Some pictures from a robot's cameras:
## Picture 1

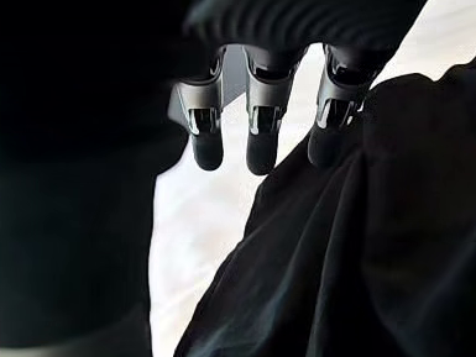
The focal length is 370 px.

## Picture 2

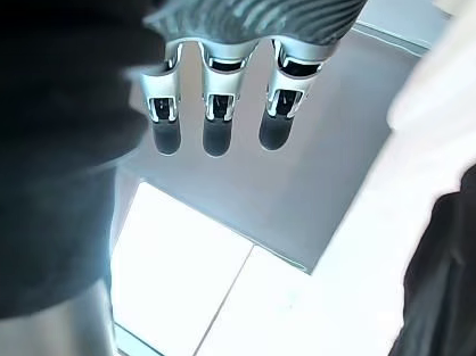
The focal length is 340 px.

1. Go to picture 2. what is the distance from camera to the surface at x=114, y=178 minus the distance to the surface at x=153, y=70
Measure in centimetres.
around -6.9 centimetres
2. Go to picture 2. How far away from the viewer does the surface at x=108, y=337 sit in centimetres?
around 7.2 centimetres
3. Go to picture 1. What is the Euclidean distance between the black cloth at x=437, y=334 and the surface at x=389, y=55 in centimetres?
around 10.6 centimetres
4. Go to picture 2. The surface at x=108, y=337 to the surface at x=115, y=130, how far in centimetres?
around 4.7 centimetres
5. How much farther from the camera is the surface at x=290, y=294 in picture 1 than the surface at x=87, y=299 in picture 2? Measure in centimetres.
13.6 centimetres
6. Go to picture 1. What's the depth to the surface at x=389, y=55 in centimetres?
around 11.0 centimetres
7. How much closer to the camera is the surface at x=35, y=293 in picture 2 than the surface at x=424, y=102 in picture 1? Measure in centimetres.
24.4 centimetres
